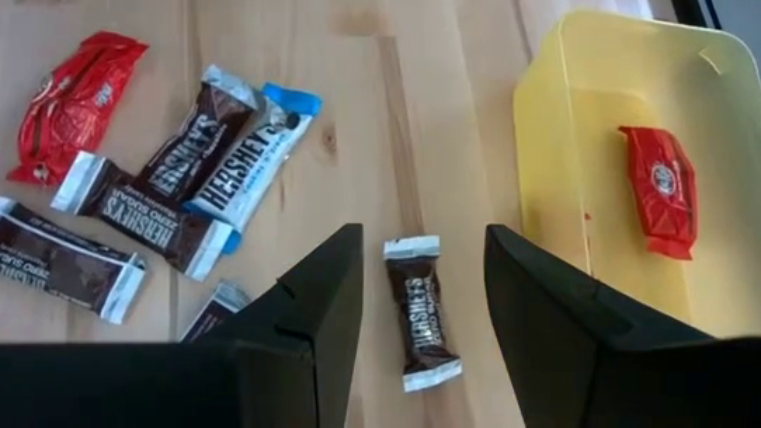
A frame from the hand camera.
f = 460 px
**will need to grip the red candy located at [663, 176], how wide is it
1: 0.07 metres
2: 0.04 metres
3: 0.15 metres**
2

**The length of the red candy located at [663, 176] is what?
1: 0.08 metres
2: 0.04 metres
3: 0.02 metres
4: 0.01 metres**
1

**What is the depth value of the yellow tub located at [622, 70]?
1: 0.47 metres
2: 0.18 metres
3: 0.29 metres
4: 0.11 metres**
3

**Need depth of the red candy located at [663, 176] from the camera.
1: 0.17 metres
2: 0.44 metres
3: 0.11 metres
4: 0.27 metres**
4

